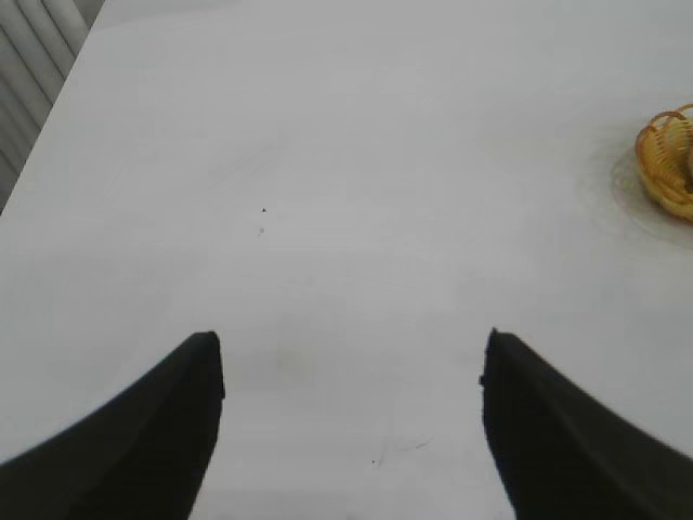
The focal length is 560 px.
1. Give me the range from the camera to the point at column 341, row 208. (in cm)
43.0 centimeters
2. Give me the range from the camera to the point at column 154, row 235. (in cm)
41.5 centimeters
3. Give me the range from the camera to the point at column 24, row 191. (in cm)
44.1 centimeters
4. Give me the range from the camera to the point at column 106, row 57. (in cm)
54.4 centimeters
